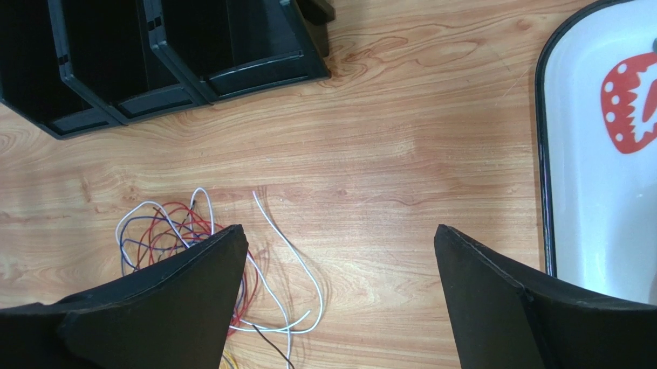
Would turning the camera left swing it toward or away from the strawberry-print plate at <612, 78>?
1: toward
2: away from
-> 2
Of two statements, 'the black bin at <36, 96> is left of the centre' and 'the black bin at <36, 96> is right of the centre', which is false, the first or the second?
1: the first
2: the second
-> 2
